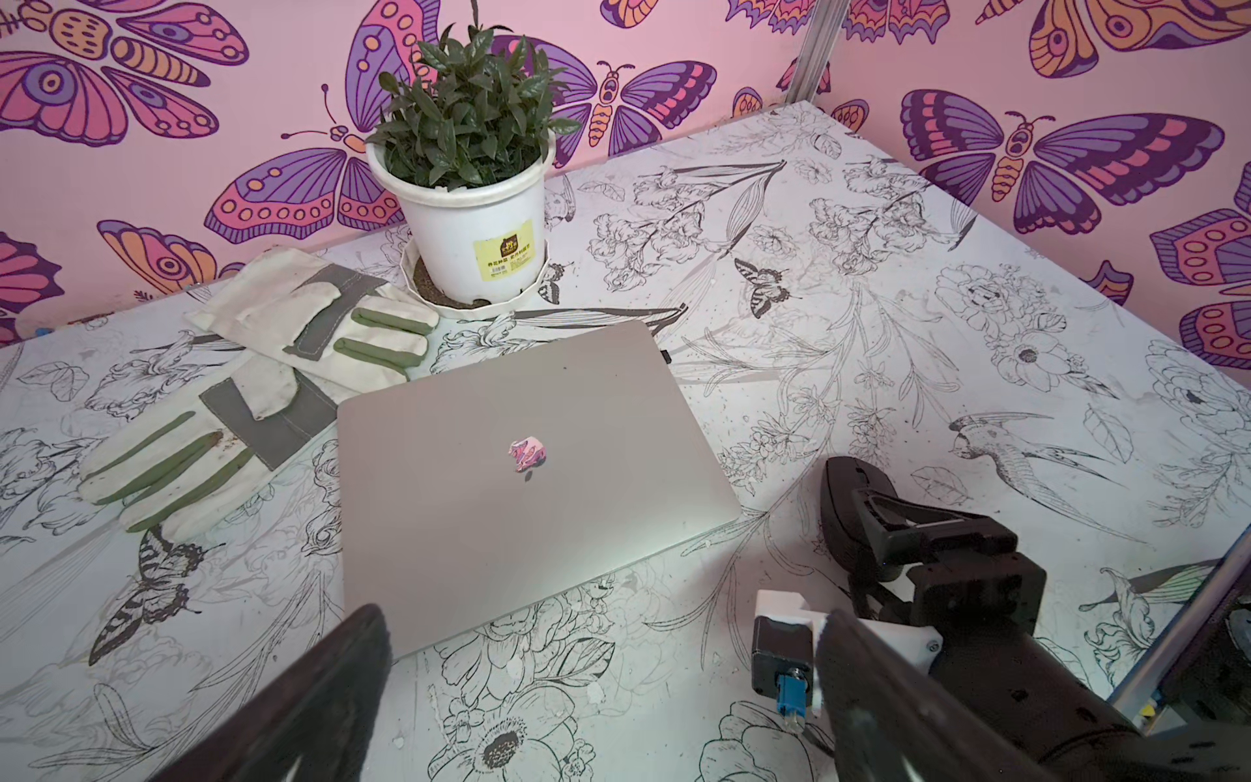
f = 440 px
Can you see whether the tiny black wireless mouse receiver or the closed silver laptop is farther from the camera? tiny black wireless mouse receiver
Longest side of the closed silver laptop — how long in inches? 11.9
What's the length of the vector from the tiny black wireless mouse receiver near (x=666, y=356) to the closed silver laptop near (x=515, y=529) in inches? 8.3
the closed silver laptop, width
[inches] 8.3
